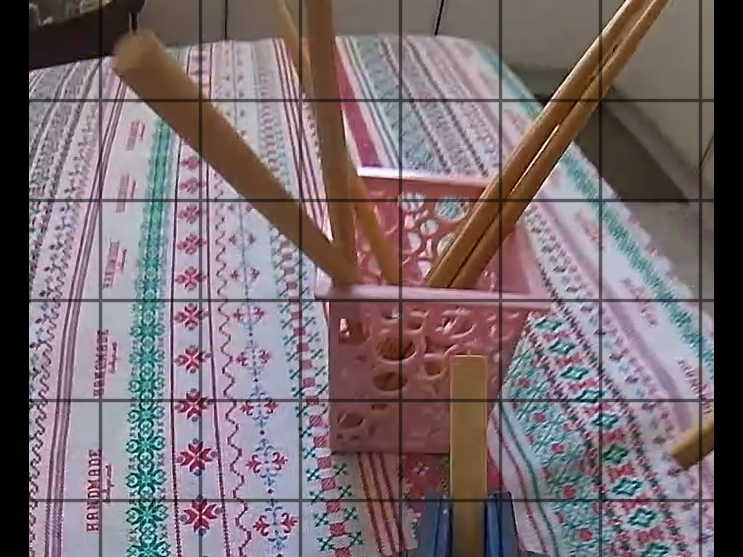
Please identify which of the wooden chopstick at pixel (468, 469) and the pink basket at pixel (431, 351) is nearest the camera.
Checking the wooden chopstick at pixel (468, 469) against the pink basket at pixel (431, 351), the one with less depth is the wooden chopstick.

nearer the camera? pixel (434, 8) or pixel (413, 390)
Between pixel (413, 390) and pixel (434, 8), the nearer to the camera turns out to be pixel (413, 390).

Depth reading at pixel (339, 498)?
Pixel (339, 498) appears at a camera distance of 24.4 centimeters.

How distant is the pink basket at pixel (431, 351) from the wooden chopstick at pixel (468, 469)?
Between the wooden chopstick at pixel (468, 469) and the pink basket at pixel (431, 351), the distance is 10.1 centimeters.

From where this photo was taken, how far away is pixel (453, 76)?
The picture puts pixel (453, 76) at a depth of 55.0 centimeters.

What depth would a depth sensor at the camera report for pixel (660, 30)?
The scene depth at pixel (660, 30) is 102.8 centimeters.

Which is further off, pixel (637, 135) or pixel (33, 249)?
Between pixel (33, 249) and pixel (637, 135), the one that lies farther from the camera is pixel (637, 135).

